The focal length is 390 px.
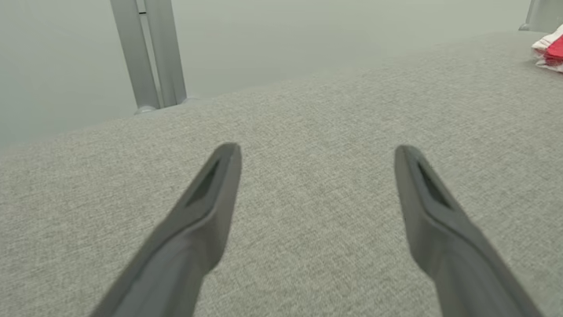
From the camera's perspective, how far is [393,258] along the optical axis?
6.62 inches

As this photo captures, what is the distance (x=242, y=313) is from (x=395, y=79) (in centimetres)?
26.8

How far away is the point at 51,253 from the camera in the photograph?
7.08 inches

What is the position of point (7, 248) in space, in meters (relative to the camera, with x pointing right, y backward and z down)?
(-0.126, -0.184, 0.041)

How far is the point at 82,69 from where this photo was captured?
550 mm

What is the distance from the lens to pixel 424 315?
0.145 metres

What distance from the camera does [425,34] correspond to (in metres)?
0.831

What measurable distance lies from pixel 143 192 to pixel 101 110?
1.413 feet

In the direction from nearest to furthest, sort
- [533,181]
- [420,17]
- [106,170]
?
[533,181], [106,170], [420,17]

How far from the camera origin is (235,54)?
0.639 meters

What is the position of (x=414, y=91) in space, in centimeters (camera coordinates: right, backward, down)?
(11.4, -31.9, -5.8)

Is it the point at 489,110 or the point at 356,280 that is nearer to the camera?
the point at 356,280

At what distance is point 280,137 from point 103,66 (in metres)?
0.413

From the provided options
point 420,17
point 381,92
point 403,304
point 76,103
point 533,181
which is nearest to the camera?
point 403,304

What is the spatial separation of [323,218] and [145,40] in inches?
19.06

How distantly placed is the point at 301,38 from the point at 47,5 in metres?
0.386

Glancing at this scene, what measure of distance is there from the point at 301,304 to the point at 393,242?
0.172 feet

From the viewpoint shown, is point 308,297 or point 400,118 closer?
point 308,297

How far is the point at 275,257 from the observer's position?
0.562ft

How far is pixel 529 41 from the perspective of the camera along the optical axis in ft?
1.489

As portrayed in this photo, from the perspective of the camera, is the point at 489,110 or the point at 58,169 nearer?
the point at 58,169

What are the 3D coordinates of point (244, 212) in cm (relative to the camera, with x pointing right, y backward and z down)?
(-1.8, -19.6, 2.7)

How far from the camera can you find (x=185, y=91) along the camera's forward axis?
2.064ft
